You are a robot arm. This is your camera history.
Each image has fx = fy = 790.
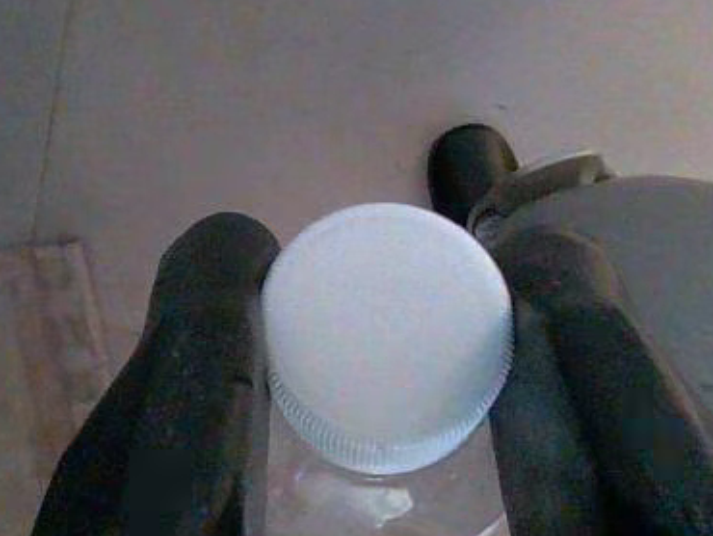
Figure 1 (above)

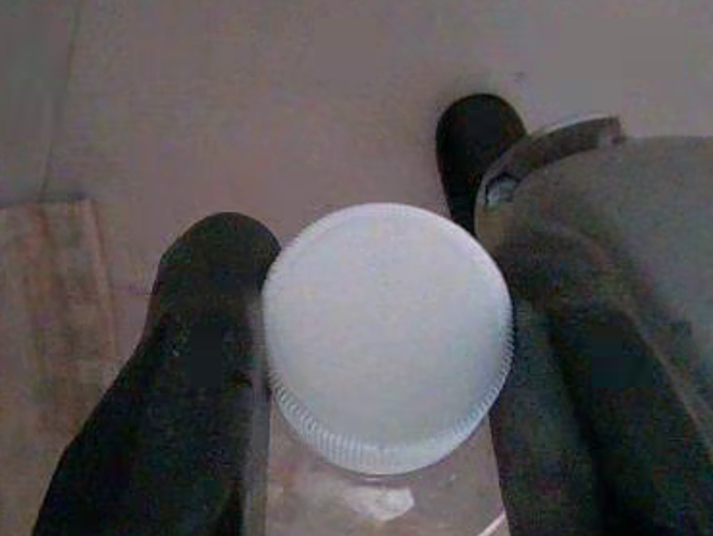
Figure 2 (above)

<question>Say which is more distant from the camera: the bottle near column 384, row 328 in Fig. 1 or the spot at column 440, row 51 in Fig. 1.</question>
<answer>the spot at column 440, row 51 in Fig. 1</answer>
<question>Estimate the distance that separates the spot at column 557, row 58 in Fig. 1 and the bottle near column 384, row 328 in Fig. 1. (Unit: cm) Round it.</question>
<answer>~55 cm</answer>
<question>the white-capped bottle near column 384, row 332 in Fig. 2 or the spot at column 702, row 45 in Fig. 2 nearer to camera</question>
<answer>the white-capped bottle near column 384, row 332 in Fig. 2</answer>
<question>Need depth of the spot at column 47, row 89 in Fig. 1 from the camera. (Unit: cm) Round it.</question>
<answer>~62 cm</answer>
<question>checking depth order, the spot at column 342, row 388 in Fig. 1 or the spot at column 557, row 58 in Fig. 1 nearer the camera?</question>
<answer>the spot at column 342, row 388 in Fig. 1</answer>
